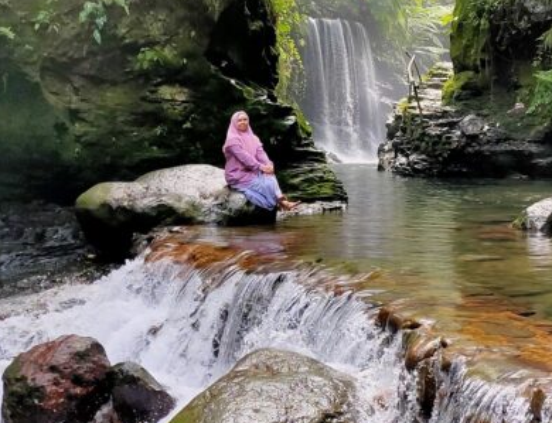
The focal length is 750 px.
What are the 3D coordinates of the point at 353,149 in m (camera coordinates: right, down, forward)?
(3.30, -2.66, 32.01)

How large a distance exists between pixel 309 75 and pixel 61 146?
2124 cm

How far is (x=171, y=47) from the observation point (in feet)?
39.4

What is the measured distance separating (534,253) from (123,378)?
419 cm

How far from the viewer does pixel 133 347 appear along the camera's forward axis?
7.35m

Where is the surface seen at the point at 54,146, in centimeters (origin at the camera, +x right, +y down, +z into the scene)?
(-336, -100, 1157)

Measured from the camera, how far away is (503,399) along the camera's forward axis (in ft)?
12.3

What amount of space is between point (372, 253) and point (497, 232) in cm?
226

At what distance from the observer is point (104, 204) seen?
1032cm

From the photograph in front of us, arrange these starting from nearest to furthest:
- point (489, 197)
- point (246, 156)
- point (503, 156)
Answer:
point (246, 156)
point (489, 197)
point (503, 156)

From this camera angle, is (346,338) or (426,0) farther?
(426,0)

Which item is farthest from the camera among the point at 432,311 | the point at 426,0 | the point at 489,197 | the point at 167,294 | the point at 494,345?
the point at 426,0

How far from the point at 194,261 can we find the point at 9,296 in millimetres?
2470

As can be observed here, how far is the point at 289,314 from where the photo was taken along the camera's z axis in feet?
20.1

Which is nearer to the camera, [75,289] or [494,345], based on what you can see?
[494,345]

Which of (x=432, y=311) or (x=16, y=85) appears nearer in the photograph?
(x=432, y=311)

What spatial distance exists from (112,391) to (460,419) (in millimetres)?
2925

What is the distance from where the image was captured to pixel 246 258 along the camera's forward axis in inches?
298

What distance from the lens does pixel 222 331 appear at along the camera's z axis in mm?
6676

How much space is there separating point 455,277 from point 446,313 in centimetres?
126

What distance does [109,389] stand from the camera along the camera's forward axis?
5.86m

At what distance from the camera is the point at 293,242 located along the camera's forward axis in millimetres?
8575

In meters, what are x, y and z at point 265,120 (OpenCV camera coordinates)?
(-0.18, -1.54, 12.78)
